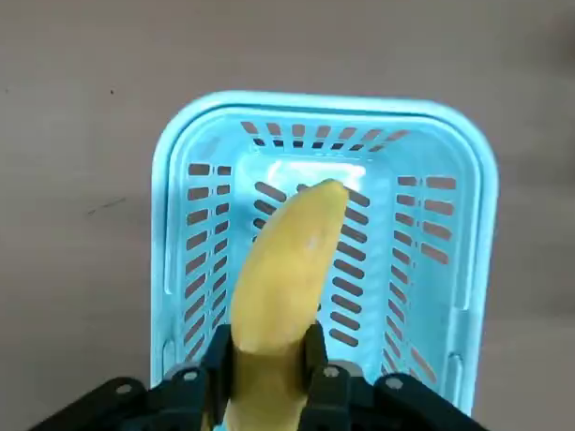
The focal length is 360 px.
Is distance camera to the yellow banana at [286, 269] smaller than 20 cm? Yes
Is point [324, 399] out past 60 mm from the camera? Yes
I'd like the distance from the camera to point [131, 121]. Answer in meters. About 0.353 m
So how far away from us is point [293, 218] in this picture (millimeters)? About 152 mm
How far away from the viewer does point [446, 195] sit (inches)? About 9.3 in
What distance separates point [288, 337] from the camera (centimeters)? About 13.4 cm
